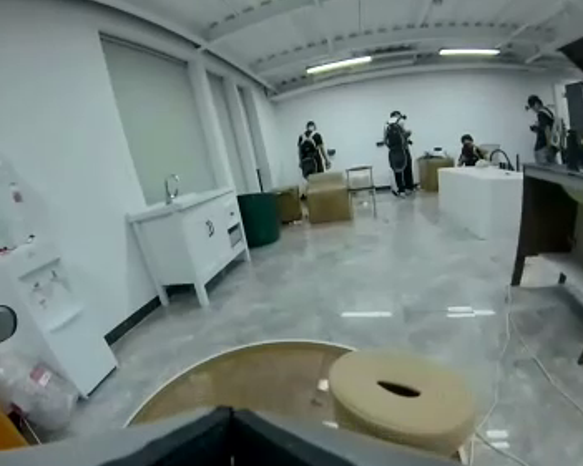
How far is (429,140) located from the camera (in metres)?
5.331

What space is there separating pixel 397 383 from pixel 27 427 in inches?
62.61

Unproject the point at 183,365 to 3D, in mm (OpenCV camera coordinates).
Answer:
(-566, 715, 1141)

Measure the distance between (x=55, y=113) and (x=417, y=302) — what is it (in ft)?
8.701

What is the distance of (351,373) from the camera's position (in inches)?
14.46

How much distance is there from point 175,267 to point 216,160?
2.059 metres

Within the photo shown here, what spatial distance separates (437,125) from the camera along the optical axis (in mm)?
5187

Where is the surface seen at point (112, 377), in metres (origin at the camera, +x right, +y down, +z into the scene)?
(-1.009, 0.814, 1.038)

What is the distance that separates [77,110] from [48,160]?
488 millimetres

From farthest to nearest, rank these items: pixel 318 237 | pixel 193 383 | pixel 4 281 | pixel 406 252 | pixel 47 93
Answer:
pixel 318 237 → pixel 406 252 → pixel 47 93 → pixel 4 281 → pixel 193 383

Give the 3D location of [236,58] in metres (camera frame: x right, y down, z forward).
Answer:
(-0.759, -2.923, 3.835)

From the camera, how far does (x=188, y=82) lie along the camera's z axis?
3057mm

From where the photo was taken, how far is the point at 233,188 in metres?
2.484

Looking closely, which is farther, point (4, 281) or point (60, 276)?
point (60, 276)

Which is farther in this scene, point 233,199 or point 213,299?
point 233,199

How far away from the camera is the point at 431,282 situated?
1725 mm

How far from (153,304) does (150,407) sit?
167.0 cm

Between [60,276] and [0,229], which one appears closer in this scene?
[0,229]

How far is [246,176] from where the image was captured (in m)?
4.379

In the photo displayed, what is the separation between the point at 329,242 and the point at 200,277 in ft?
5.113

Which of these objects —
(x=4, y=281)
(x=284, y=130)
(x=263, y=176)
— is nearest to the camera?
(x=4, y=281)

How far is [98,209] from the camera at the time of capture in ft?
4.759

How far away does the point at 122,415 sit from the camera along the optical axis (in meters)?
0.785
